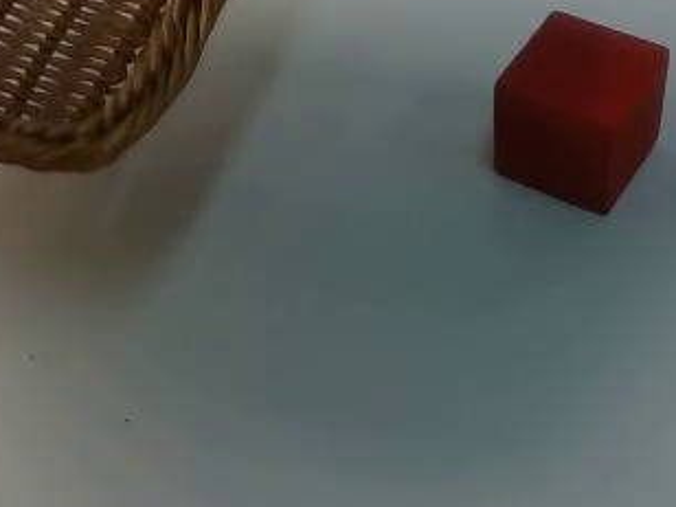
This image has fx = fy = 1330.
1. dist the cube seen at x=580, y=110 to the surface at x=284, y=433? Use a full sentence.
A straight line from the cube seen at x=580, y=110 to the surface at x=284, y=433 would be 156 millimeters long.
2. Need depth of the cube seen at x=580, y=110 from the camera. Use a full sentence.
The depth of the cube seen at x=580, y=110 is 478 millimeters.
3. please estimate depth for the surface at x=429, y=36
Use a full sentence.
In camera coordinates, the surface at x=429, y=36 has a depth of 590 millimeters.
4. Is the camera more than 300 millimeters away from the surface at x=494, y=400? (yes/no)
yes
